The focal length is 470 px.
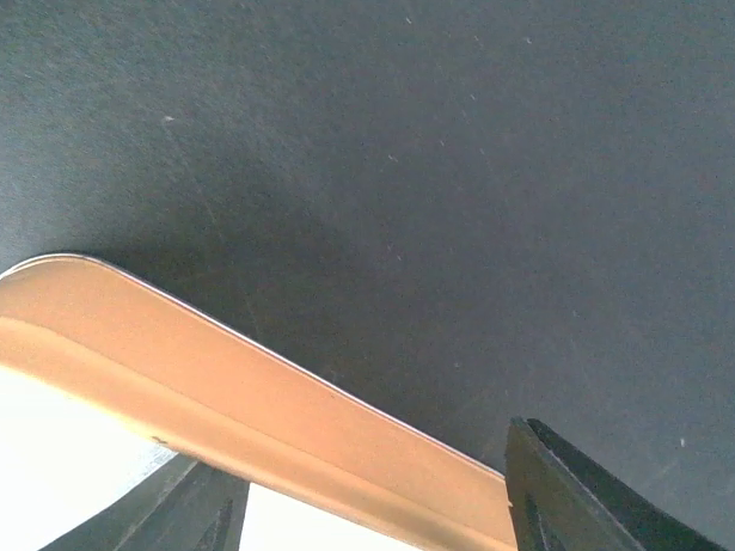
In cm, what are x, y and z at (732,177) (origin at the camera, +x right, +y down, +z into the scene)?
(12.5, -3.4, 16.0)

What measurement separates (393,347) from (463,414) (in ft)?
0.120

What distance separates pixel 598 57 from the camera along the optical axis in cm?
13.5

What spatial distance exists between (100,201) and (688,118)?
0.569 feet

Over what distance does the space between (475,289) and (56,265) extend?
0.361ft

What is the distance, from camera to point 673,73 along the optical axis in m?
0.143

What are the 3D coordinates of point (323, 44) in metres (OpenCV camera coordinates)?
(-0.011, -0.056, 0.114)

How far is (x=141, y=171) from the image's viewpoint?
11.0 centimetres

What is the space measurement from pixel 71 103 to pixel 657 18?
15.9 centimetres

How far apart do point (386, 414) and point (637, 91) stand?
0.410 feet

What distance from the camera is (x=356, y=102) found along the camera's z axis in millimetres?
120

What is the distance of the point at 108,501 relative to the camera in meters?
0.127

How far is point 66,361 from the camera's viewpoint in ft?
0.248

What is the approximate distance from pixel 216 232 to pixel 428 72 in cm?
6.9

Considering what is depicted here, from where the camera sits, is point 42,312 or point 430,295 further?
point 430,295

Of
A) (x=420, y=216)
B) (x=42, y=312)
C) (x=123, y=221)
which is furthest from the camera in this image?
(x=420, y=216)

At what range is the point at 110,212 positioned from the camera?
0.364 ft

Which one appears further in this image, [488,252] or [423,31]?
[488,252]

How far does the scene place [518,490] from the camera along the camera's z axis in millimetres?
88

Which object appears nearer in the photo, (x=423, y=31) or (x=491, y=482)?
(x=423, y=31)

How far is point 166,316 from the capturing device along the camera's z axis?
11.1 cm

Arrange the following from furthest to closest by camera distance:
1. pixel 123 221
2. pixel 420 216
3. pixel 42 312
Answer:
pixel 420 216 > pixel 123 221 > pixel 42 312

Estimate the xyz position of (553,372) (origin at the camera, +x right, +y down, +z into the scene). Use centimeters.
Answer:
(6.4, 3.3, 16.1)
